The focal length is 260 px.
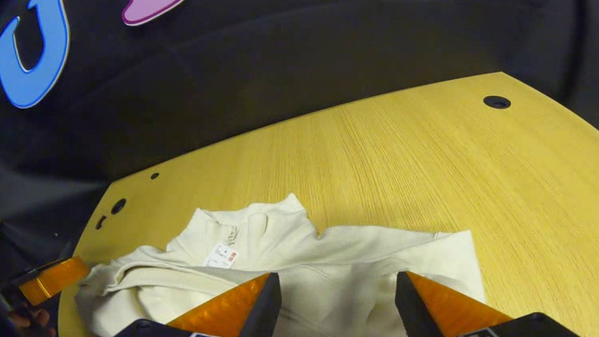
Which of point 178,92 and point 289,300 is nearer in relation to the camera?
point 289,300

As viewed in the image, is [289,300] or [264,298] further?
[289,300]

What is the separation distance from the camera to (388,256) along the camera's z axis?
219mm

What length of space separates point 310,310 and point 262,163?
301 millimetres

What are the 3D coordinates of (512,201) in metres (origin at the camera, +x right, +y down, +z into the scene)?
(0.239, 0.043, 0.216)

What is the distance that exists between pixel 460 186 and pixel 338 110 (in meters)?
0.309

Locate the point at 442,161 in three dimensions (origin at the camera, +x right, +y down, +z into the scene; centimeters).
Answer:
(19.1, -1.1, 30.6)

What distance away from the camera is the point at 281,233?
0.286 meters

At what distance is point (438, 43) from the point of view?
15.50 inches

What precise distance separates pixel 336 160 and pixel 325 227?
0.134 meters

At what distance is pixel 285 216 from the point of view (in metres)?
0.305

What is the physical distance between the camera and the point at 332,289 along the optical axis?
0.196 metres

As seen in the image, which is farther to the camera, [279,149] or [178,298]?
[279,149]

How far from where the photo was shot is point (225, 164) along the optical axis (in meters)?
0.479

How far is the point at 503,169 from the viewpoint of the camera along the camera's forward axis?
25.3 centimetres

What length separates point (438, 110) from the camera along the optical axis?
1.320 feet

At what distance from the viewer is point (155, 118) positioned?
0.460 metres

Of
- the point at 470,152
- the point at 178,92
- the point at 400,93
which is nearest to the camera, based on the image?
the point at 470,152

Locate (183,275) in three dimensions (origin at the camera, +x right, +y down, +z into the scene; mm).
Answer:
(-126, 127, 231)

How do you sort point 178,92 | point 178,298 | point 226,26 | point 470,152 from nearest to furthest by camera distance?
1. point 178,298
2. point 470,152
3. point 226,26
4. point 178,92

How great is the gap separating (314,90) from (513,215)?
1.348ft

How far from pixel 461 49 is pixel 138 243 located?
76.2 cm

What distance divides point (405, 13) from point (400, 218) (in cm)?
38.4
